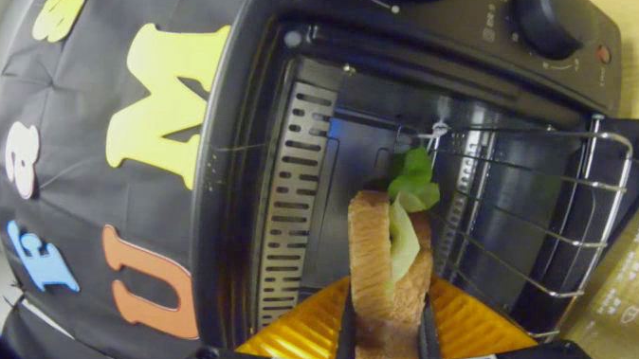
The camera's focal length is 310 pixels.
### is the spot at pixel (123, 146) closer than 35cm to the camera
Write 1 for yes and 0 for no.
0

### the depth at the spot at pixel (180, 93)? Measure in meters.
It's 0.580m away.

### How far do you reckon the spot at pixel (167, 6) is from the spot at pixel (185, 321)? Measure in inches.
Estimated: 33.9in.

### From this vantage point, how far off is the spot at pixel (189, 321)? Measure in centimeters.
Depth: 65.6cm.

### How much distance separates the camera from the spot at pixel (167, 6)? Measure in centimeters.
Around 55.9cm.

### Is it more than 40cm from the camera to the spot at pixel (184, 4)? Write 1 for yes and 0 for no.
1

